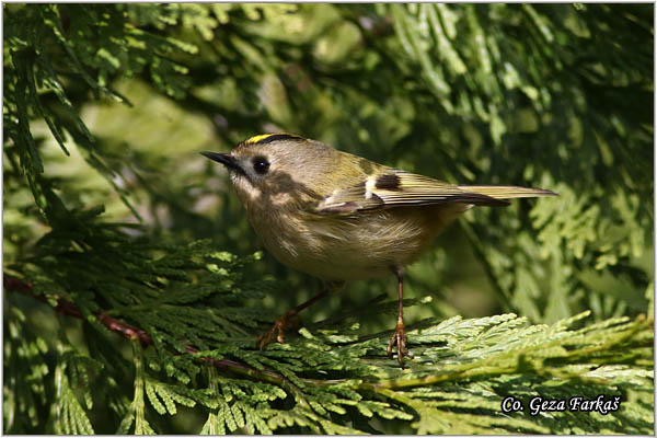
1. how long the bird at <345, 215> in real life
[centimeters]
About 8.8 cm
2. How much distance separates the camera from the bird at <345, 215> in centimeters?
About 24.4 cm
